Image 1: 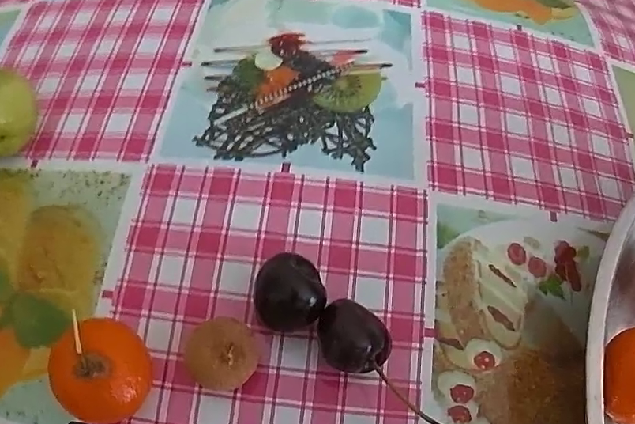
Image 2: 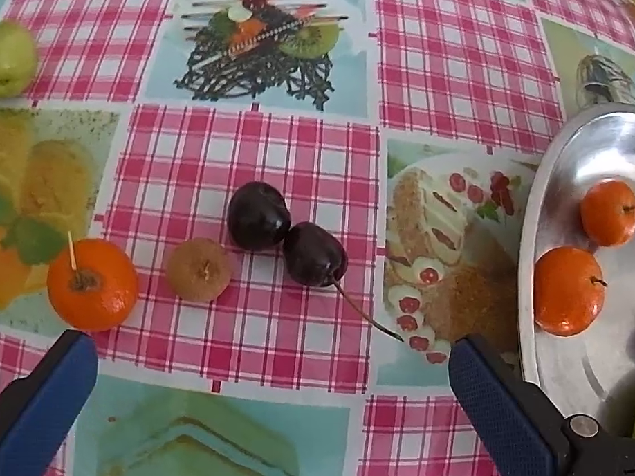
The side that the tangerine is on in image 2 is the left.
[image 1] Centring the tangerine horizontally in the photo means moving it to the right.
